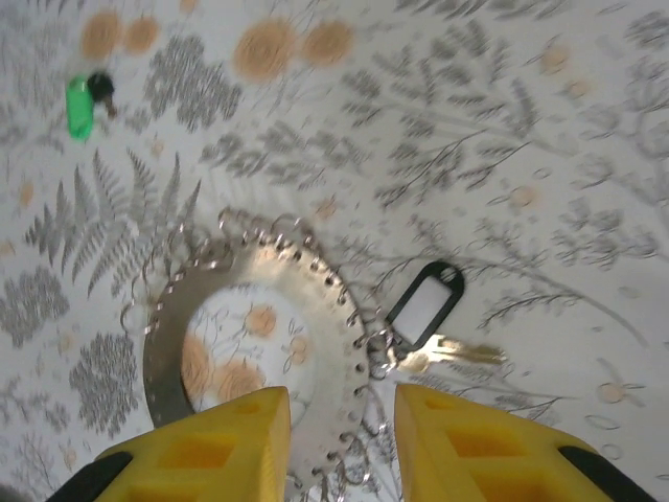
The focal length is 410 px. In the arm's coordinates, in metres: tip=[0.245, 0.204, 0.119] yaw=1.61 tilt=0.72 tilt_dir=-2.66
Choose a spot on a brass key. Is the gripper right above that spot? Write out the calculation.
Brass key: pixel (461, 354)
Where the gripper would land: (420, 367)
Error right in the picture ≈ 0.019 m
Error up in the picture ≈ 0.006 m
Picture right, in the arm's axes = (cos(yaw), sin(yaw)) = (cos(1.61), sin(1.61)) = (-0.039, 0.999)
Picture up, in the arm's axes = (-sin(yaw), cos(yaw)) = (-0.999, -0.039)
Move = error right × picture right + error up × picture up = 0.019 × (-0.039, 0.999) + 0.006 × (-0.999, -0.039) = (-0.007, 0.019) m
New position = tip + move = (0.245, 0.204) + (-0.007, 0.019) = (0.238, 0.223) m
Distance to move = √((-0.007)² + 0.019²) = 0.02025 m
Lined up (within 0.02 m)? 0.02025 ≥ 0.02, so no
